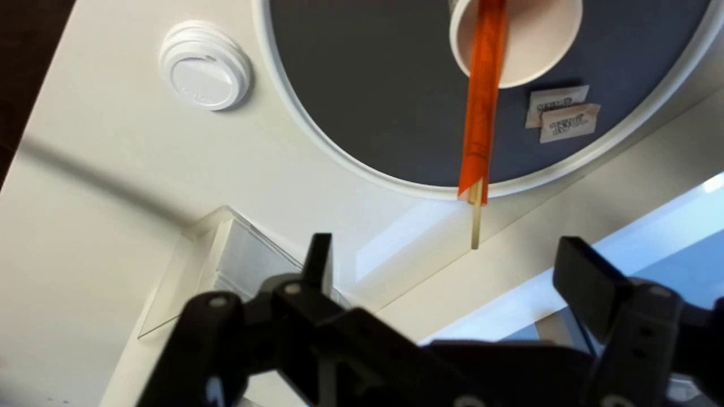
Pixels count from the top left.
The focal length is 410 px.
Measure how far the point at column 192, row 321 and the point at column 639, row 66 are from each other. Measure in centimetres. about 50.7 centimetres
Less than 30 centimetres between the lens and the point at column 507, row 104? nope
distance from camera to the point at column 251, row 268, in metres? about 0.590 metres
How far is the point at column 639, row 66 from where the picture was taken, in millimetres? about 440 millimetres
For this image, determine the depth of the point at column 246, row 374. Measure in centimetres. about 11.4 centimetres
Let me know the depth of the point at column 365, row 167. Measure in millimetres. about 523 millimetres
